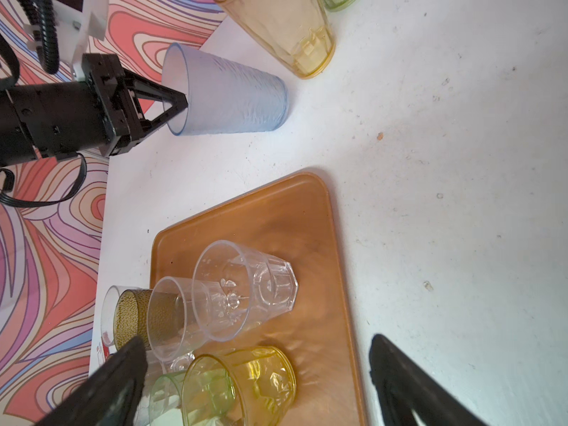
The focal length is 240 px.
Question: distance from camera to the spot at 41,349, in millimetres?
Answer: Roughly 541 millimetres

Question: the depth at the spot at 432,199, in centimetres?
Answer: Roughly 22.1 centimetres

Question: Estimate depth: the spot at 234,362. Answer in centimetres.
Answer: Roughly 20.8 centimetres

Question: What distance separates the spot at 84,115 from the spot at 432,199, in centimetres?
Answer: Roughly 31.4 centimetres

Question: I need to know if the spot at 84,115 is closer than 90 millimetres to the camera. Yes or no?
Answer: No

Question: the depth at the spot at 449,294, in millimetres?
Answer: Roughly 203 millimetres

